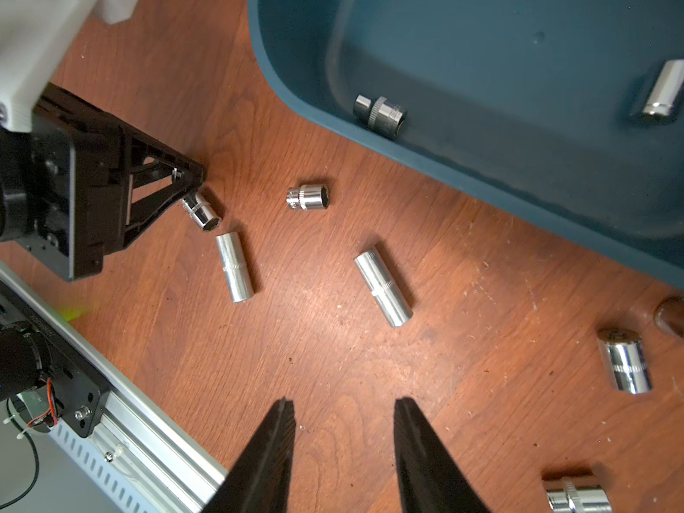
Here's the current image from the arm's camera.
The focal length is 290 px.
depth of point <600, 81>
~13.8cm
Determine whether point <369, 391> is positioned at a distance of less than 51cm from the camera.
Yes
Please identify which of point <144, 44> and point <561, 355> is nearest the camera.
Point <561, 355>
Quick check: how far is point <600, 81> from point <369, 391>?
~21.2cm
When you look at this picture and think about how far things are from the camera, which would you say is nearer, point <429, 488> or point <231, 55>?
Point <429, 488>
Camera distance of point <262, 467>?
~6.4cm
